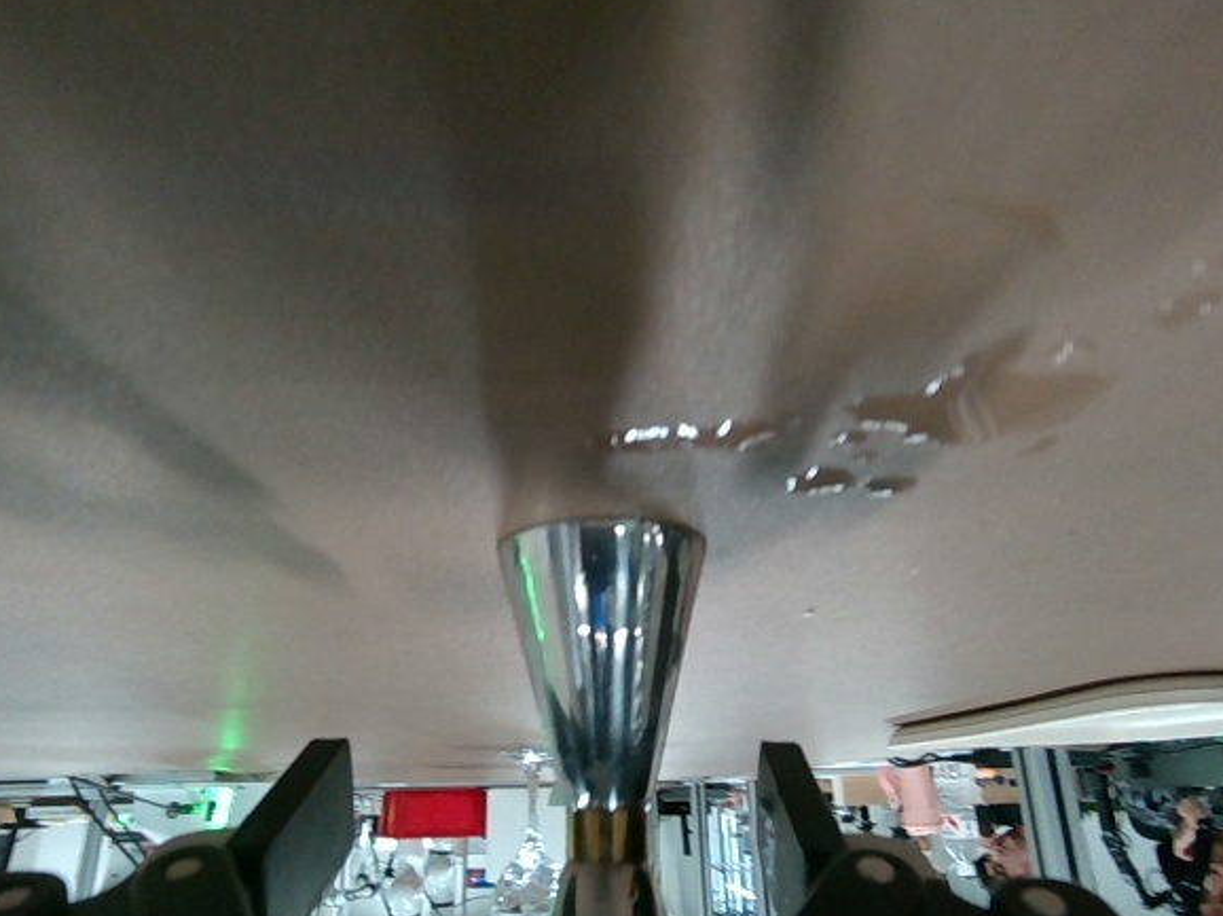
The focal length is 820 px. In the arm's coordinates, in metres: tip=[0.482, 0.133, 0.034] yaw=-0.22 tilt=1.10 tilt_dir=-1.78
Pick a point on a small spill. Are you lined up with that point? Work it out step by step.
Small spill: at (1202, 303)
Where the gripper would land if lowered vertically: (548, 578)
Error right in the picture ≈ 0.075 m
Error up in the picture ≈ 0.104 m
Picture right, in the arm's axes = (cos(yaw), sin(yaw)) = (cos(-0.22), sin(-0.22)) = (0.976, -0.218)
Picture up, in the arm's axes = (-sin(yaw), cos(yaw)) = (0.218, 0.976)
Move = error right × picture right + error up × picture up = 0.075 × (0.976, -0.218) + 0.104 × (0.218, 0.976) = (0.096, 0.085) m
Goal = tip + move = (0.482, 0.133) + (0.096, 0.085) = (0.578, 0.218) m
Distance to move = √(0.096² + 0.085²) = 0.128 m
Lined up (within 0.02 m)? 0.128 ≥ 0.02, so no
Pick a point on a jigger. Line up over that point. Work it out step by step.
Jigger: at (601, 589)
Where the gripper would land if lowered vertically: (548, 578)
Error right in the picture ≈ 0.011 m
Error up in the picture ≈ 0.037 m
Picture right, in the arm's axes = (cos(yaw), sin(yaw)) = (cos(-0.22), sin(-0.22)) = (0.976, -0.218)
Picture up, in the arm's axes = (-sin(yaw), cos(yaw)) = (0.218, 0.976)
Move = error right × picture right + error up × picture up = 0.011 × (0.976, -0.218) + 0.037 × (0.218, 0.976) = (0.019, 0.034) m
Goal = tip + move = (0.482, 0.133) + (0.019, 0.034) = (0.501, 0.167) m
Distance to move = √(0.019² + 0.034²) = 0.039 m
Lined up to begin with (within 0.02 m)? 0.039 ≥ 0.02, so no
